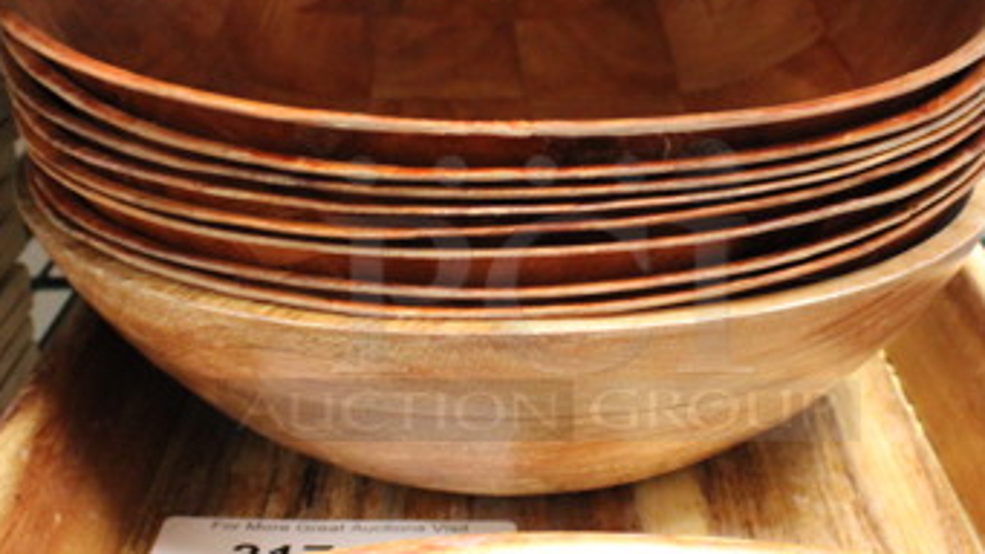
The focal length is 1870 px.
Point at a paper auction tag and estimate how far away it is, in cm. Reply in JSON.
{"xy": [284, 538], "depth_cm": 52.0}
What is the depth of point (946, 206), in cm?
46.9
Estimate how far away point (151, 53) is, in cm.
57.6
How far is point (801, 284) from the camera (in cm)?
45.4
